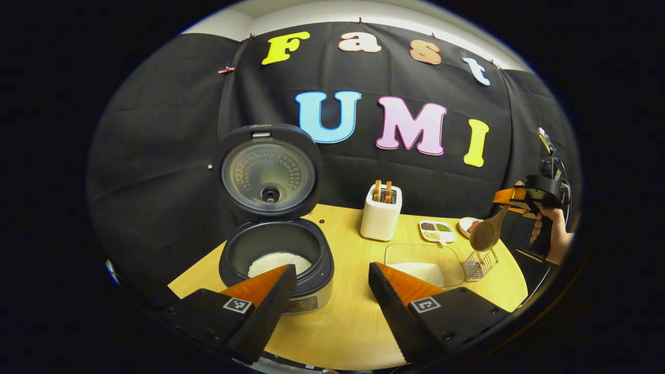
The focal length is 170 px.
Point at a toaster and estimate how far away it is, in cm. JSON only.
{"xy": [380, 217], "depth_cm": 51.8}
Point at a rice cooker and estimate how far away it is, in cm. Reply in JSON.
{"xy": [275, 259], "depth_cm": 37.4}
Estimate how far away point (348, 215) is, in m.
0.73
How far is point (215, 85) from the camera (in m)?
0.61
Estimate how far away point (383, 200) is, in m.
0.55
